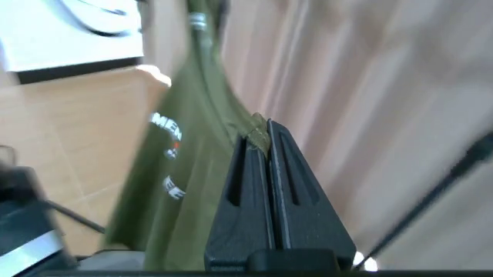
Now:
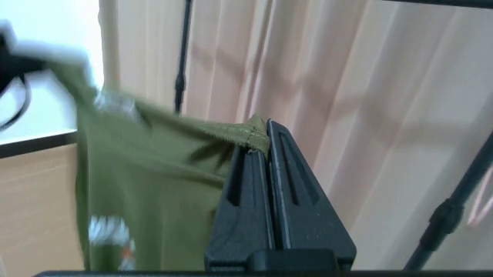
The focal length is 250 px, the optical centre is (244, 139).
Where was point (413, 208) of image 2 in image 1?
[448, 148]
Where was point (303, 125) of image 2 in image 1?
[346, 57]
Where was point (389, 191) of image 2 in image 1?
[426, 129]
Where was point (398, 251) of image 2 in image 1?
[423, 187]
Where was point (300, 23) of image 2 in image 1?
out of view
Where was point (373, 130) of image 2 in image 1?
[423, 65]
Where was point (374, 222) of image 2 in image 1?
[404, 159]
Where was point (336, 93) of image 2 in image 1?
[389, 22]
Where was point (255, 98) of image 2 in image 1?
[298, 27]
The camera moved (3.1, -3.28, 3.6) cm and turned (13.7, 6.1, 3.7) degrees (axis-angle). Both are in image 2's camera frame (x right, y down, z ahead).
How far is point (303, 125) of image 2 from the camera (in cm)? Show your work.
Match in image 1: (346, 57)
Lens distortion: small
Corrected for the turn = (346, 57) rotated by (-13.7, -6.1, -3.7) degrees = (309, 116)
Parallax in y = 116 - 125 = -9 px, too small to triangulate
Depth by eye ≈ 78.1 cm
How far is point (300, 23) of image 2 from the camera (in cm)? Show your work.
Match in image 1: out of view, so can't triangulate
Depth by eye ≈ 68.6 cm
